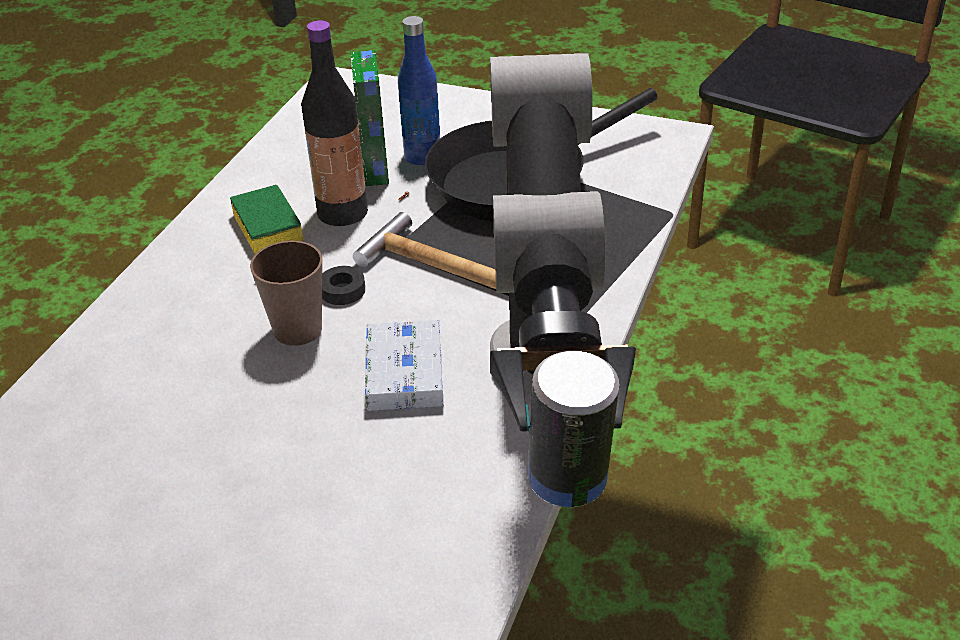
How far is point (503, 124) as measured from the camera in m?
1.16

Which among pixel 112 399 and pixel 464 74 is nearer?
pixel 112 399

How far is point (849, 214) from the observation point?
8.905ft

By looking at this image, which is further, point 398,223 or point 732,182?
point 732,182

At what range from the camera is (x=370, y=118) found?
173.1 centimetres

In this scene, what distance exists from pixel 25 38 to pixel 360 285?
304.1 cm

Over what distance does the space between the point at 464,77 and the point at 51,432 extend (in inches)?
101.63

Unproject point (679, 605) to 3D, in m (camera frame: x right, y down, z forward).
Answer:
(0.374, 0.535, 2.191)

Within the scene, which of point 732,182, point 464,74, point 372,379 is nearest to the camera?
point 372,379

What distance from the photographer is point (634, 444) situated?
2.51 meters

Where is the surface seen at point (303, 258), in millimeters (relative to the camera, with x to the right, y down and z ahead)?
(-229, -80, 1518)

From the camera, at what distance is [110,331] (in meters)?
1.56

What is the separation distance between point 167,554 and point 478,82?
270.7 centimetres

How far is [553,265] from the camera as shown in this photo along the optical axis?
1022mm

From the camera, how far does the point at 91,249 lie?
3121 mm

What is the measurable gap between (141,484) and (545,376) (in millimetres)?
650

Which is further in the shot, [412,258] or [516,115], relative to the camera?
[412,258]

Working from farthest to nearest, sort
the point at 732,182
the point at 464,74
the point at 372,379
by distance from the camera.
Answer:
the point at 464,74
the point at 732,182
the point at 372,379

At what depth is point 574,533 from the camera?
2.33 m

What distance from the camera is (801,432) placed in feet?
8.28

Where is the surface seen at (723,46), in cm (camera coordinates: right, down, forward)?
(80.9, -90.9, 388.7)

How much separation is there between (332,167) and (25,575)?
696mm

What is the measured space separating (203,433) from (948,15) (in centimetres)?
345.2
